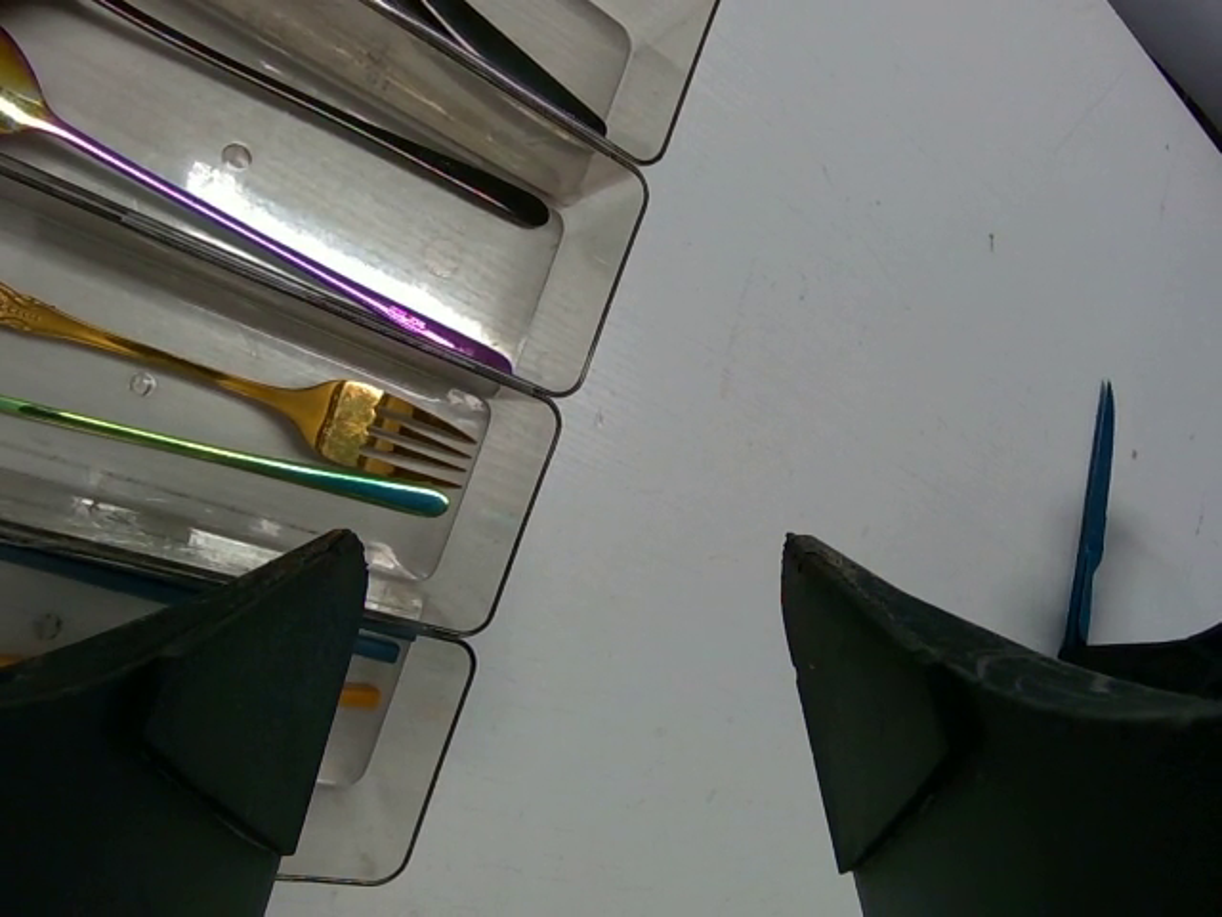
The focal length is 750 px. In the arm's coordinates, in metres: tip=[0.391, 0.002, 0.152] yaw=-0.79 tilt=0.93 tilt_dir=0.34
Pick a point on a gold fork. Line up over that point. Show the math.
Gold fork: at (363, 428)
Going straight down, the gripper lands at: (393, 488)
Offset right in the image ≈ -0.013 m
Offset up in the image ≈ 0.021 m
Image right, in the arm's axes = (cos(yaw), sin(yaw)) = (cos(-0.79), sin(-0.79)) = (0.704, -0.710)
Image up, in the arm's axes = (-sin(yaw), cos(yaw)) = (0.710, 0.704)
Move = offset right × image right + offset up × image up = -0.013 × (0.704, -0.710) + 0.021 × (0.710, 0.704) = (0.006, 0.024) m
New position = tip + move = (0.391, 0.002) + (0.006, 0.024) = (0.397, 0.026) m
Distance to move = √(0.006² + 0.024²) = 0.025 m
Lined up before the move (within 0.02 m)? 0.025 ≥ 0.02, so no
